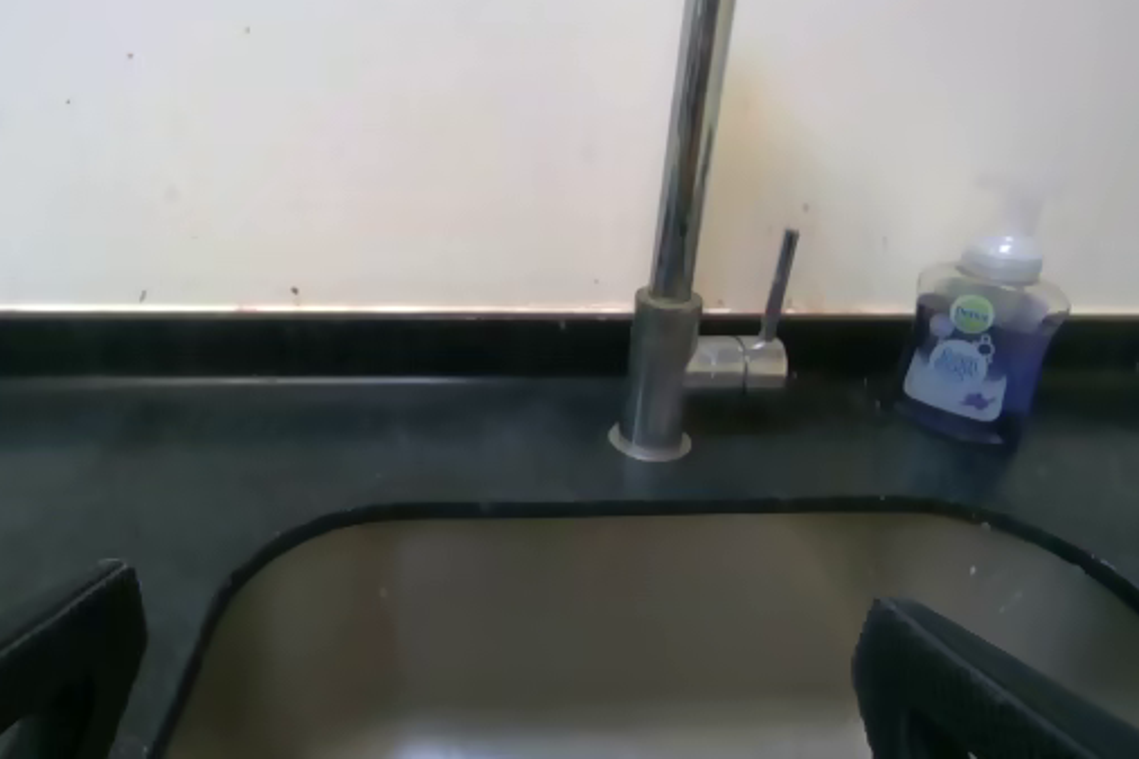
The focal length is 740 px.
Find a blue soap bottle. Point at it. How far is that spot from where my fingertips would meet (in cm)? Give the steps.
Where the fingertips would meet: pixel (500, 587), depth ≈ 9.9 cm
Blue soap bottle: pixel (993, 309), depth ≈ 44.0 cm
Ahead = object depth - fingertip depth = 44.0 - 9.9 = 34.1 cm
Right of the fingertips ≈ 29.7 cm
Down from the fingertips ≈ -6.1 cm
Total distance = √(ahead² + right² + down²) = √(34.1² + 29.7² + (-6.1)²) = 45.6 cm
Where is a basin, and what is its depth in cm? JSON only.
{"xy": [599, 636], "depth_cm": 41.4}
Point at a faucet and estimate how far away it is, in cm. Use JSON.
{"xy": [678, 363], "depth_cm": 40.6}
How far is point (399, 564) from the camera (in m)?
0.385
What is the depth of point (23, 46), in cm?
41.7
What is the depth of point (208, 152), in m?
0.448
